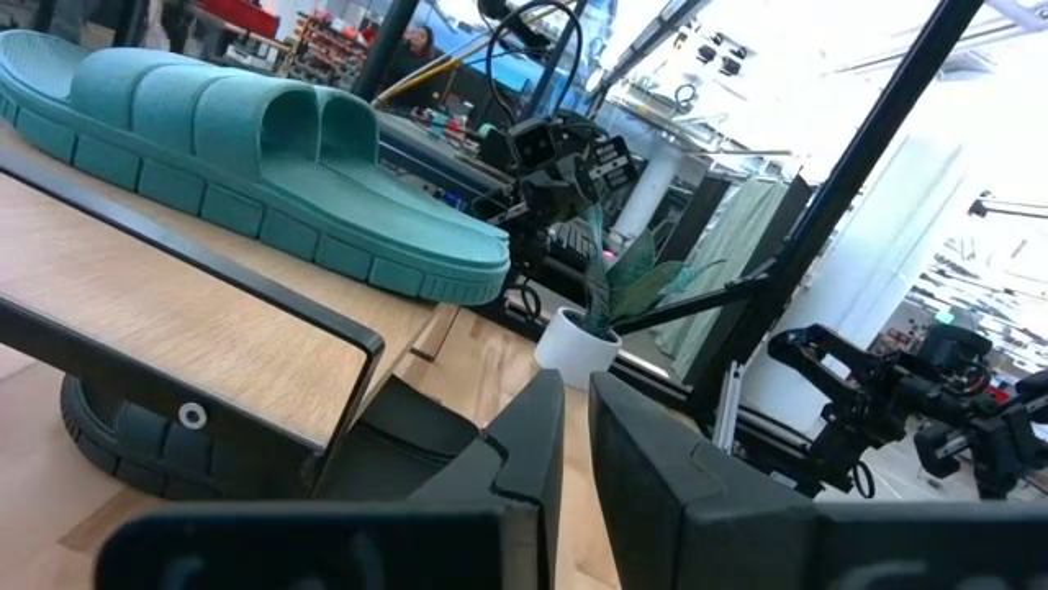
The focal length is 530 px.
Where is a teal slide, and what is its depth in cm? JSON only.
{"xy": [241, 146], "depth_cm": 23.2}
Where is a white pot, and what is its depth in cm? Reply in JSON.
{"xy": [577, 353], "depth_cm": 68.1}
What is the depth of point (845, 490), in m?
0.824
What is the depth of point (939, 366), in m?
0.658
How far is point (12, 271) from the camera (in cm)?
14.5
